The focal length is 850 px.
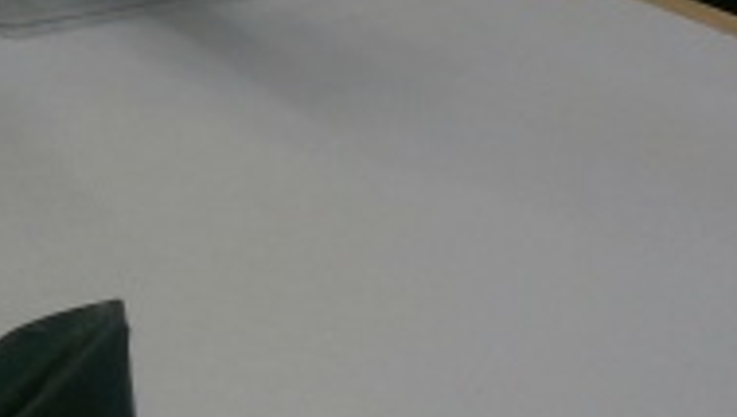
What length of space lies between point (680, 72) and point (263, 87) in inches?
7.55

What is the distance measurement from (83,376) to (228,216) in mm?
198

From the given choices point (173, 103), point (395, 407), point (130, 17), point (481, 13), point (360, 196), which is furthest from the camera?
point (481, 13)

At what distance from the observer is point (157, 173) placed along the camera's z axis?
293 millimetres

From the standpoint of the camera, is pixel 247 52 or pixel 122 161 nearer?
pixel 122 161

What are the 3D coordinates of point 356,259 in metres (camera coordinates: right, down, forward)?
(-0.003, 0.016, 0.259)

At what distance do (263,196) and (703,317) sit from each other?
0.144m

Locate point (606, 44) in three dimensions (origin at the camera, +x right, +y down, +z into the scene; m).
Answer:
(0.116, -0.078, 0.416)

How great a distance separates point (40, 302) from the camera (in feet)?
0.767

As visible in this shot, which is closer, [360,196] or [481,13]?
[360,196]

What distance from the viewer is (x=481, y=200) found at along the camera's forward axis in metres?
0.292

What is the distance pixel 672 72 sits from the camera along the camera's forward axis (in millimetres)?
394

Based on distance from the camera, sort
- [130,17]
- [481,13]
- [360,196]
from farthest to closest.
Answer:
1. [481,13]
2. [130,17]
3. [360,196]

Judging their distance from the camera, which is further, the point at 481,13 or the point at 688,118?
the point at 481,13

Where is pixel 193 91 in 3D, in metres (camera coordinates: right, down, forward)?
(-0.069, -0.045, 0.347)

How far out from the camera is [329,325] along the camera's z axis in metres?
0.232

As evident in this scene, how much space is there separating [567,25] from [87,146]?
0.248 metres

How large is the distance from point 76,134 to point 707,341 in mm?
224

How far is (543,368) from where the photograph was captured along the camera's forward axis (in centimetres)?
22.2

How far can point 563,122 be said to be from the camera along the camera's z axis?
34.5cm

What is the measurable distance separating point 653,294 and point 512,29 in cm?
20.9

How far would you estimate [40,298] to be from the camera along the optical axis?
9.24 inches

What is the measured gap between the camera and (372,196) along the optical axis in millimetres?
290
